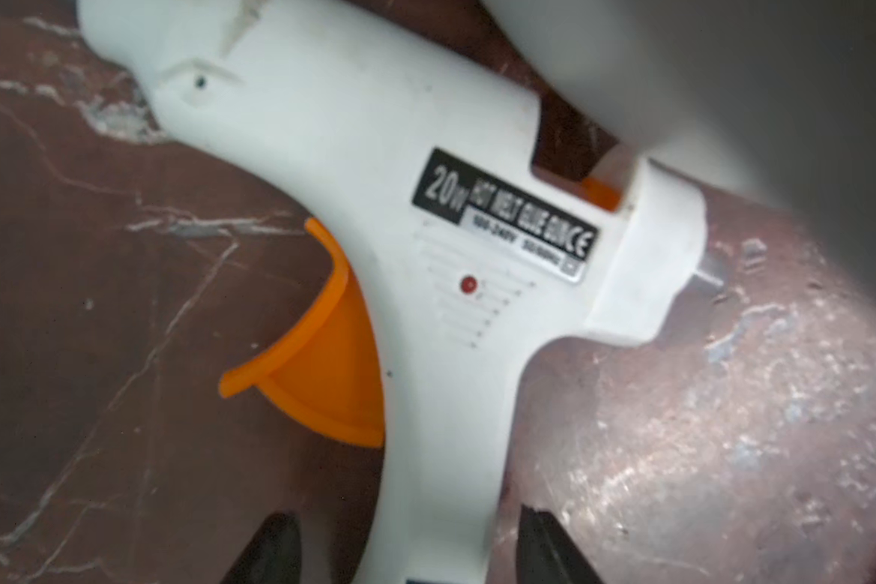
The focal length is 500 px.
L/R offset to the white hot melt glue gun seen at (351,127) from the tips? Left 0.8 cm.
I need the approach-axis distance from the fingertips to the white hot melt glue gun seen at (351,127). 1.3 cm.
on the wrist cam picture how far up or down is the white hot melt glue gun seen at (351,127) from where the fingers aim Up 6.9 cm.
